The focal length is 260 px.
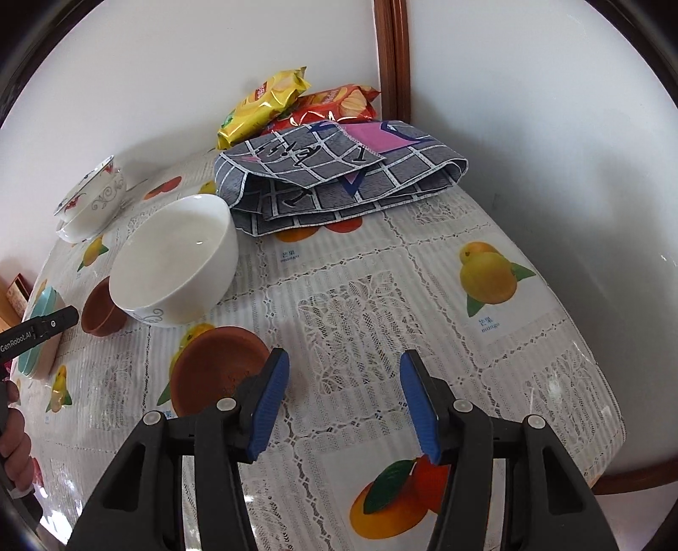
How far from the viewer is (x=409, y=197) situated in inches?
9.49

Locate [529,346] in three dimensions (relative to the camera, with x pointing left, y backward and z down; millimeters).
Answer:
(-135, -153, 42)

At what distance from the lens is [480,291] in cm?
18.6

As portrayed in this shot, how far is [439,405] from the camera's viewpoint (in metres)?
0.07

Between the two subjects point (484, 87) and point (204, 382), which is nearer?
point (204, 382)

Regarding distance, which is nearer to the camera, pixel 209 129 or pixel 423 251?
pixel 423 251

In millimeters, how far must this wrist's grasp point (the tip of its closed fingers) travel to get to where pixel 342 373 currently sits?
36

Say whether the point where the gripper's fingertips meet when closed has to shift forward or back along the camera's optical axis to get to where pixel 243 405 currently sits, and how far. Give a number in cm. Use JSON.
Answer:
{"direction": "back", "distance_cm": 5.6}

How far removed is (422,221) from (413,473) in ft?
0.70

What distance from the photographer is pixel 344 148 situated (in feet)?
0.90

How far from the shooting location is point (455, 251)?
0.697 feet

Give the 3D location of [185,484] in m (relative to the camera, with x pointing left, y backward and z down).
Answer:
(0.108, -0.115, 0.133)

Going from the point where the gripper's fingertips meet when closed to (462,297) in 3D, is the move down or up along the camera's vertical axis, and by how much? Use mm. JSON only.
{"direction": "up", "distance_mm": 30}

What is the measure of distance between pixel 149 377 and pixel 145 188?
0.43 metres

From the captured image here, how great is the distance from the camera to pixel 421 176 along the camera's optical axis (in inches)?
8.70

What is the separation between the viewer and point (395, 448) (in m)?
0.13

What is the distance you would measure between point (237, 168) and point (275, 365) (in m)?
0.19

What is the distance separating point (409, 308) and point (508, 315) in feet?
0.26

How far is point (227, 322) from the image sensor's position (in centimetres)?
19.1

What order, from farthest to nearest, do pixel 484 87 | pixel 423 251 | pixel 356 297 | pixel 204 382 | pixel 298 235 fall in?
1. pixel 484 87
2. pixel 298 235
3. pixel 423 251
4. pixel 356 297
5. pixel 204 382

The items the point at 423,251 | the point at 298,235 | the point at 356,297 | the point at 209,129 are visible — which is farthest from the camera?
the point at 209,129

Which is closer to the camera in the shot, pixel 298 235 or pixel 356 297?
pixel 356 297

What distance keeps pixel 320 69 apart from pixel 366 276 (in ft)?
1.65

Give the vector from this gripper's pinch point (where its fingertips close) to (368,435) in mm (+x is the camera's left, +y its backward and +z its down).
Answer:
(-13, -6, 50)

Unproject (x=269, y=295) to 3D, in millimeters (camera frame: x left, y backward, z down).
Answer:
(60, -202, 5)

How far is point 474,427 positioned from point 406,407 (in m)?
0.09

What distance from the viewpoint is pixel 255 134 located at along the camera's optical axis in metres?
0.38
